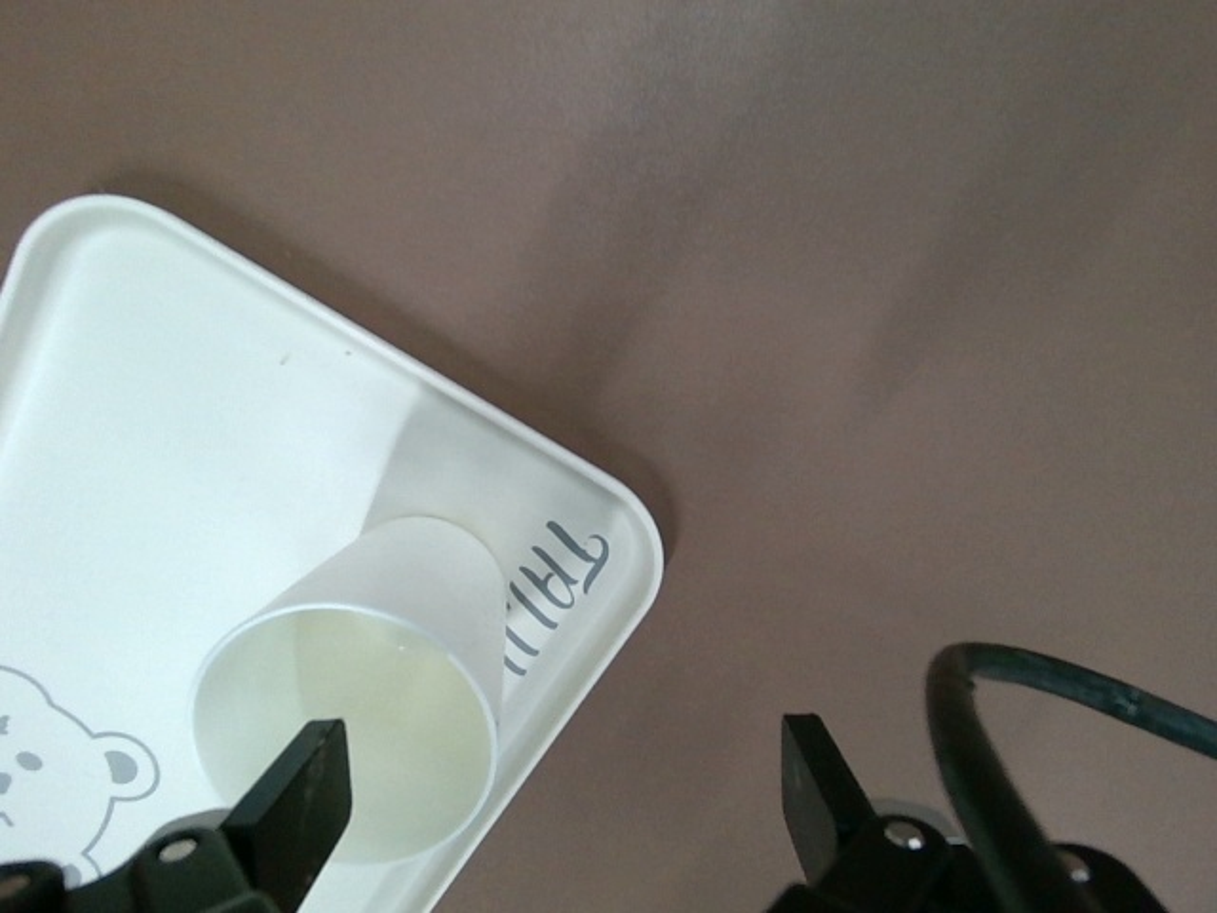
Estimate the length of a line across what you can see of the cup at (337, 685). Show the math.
Real size ≈ 7.1 cm
Edge pixels: (199, 676), (499, 696)
Size in the image = √((499 − 199)² + (696 − 676)²) = 301 px
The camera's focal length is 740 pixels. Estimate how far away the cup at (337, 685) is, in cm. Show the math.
Distance from the camera = focal length × real size ÷ size in the image = 740 × 7.1 ÷ 301 = 17.5 cm
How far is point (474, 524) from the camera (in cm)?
24.9
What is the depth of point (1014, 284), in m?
0.23
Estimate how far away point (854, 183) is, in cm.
21.8
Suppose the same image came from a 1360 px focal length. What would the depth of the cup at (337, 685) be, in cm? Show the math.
Distance from the camera = focal length × real size ÷ size in the image = 1360 × 7.1 ÷ 301 = 32.1 cm
